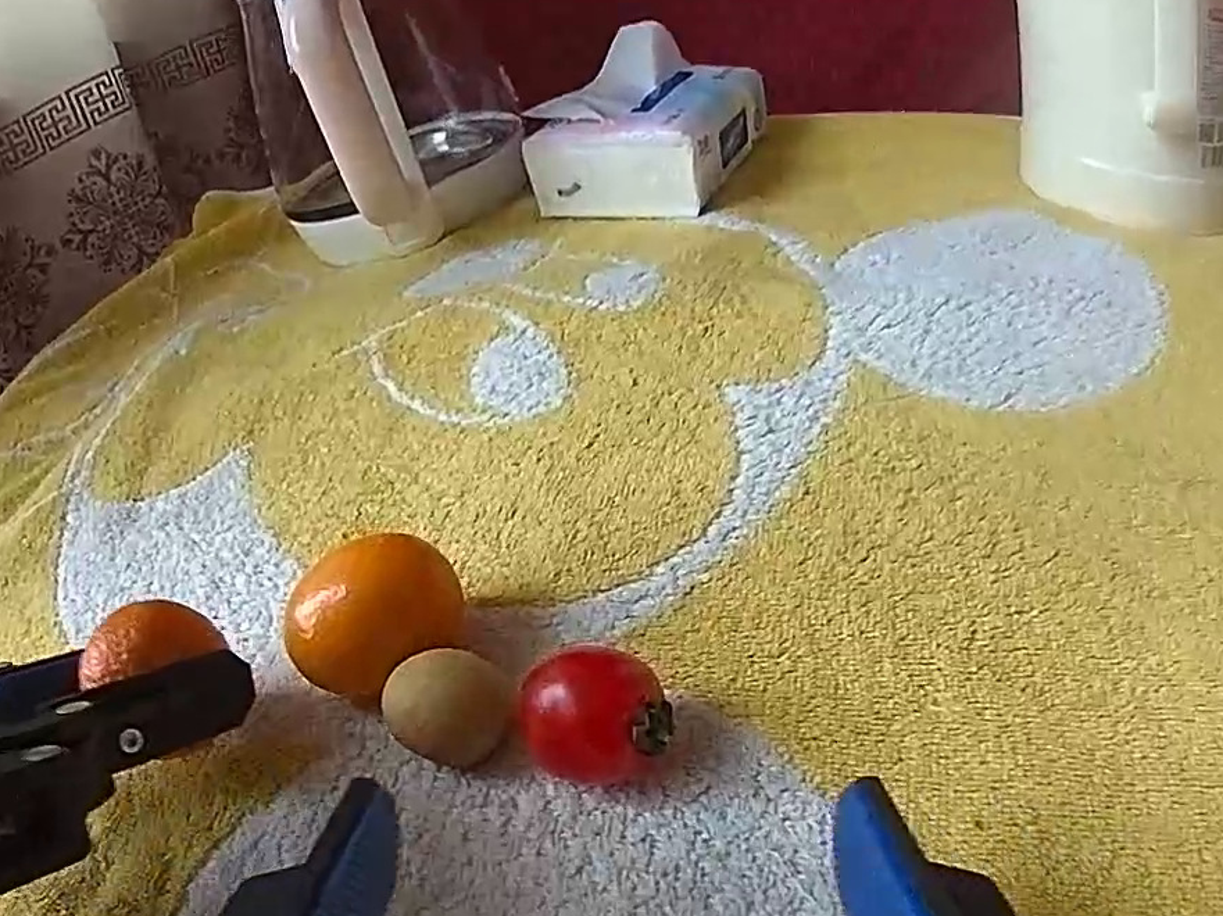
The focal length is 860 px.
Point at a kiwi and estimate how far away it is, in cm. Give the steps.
Position in the image: (449, 705)
Endpoints: (390, 676), (507, 735)
Apparent span = sqrt((507 - 390)^2 + (735 - 676)^2) = 131 px
Real span: about 2.8 cm
Depth = focal length * real span / apparent span = 860 * 2.8 / 131 = 18.4 cm
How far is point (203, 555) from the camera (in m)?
0.27
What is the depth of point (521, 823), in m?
0.17
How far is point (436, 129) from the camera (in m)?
0.43
